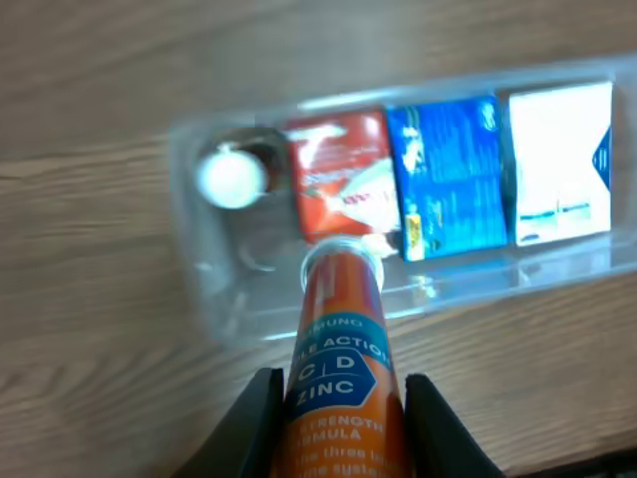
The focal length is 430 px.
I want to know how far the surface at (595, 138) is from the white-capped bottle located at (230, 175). 0.262 m
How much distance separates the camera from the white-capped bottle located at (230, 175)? 0.221 m
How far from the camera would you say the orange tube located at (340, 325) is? 0.102 m
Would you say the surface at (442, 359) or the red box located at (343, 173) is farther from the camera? the surface at (442, 359)
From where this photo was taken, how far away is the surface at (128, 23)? 0.308 m
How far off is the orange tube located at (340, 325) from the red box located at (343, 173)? 0.215 m
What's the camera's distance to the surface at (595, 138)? 0.302 m
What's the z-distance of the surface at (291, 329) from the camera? 0.364 m
